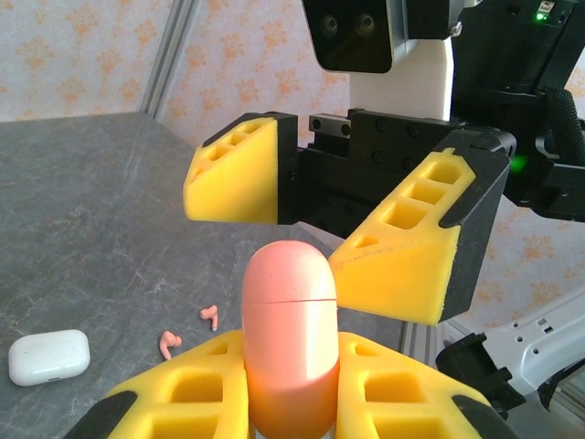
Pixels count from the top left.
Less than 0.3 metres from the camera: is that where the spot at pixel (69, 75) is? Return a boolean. false
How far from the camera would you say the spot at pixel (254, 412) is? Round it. Maybe 0.07 metres.
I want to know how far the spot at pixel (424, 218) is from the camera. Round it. Looks like 0.10 metres.
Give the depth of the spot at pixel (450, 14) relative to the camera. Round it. Looks like 0.14 metres.
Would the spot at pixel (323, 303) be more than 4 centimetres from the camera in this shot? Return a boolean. true
